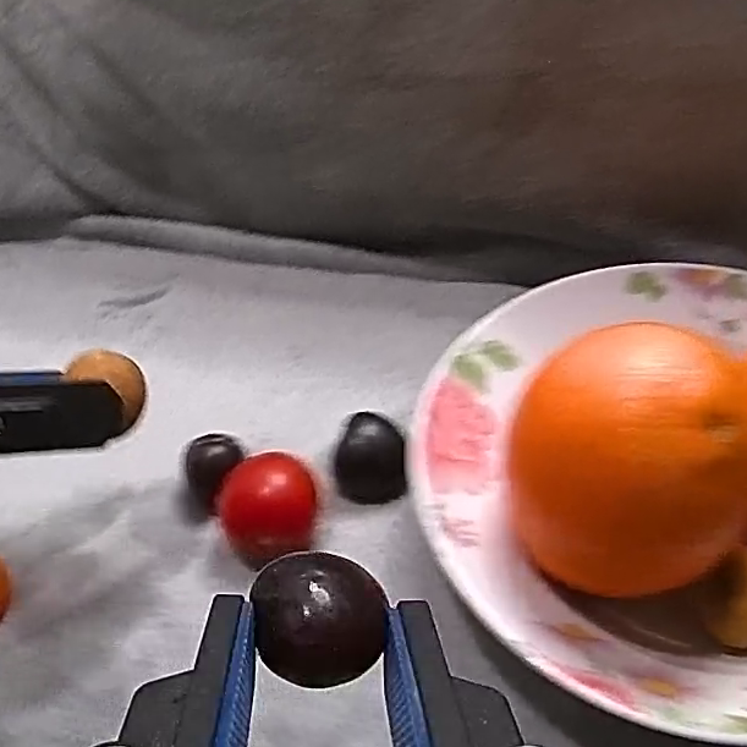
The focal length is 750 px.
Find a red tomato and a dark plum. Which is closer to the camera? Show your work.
Red tomato: at (268, 500), depth ≈ 21.4 cm
Dark plum: at (316, 605), depth ≈ 11.5 cm
Depths: 11.5 < 21.4
Answer: dark plum
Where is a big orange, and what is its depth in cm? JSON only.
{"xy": [635, 434], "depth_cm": 14.3}
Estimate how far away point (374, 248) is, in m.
0.346
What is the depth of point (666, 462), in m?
0.139
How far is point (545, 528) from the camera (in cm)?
16.7
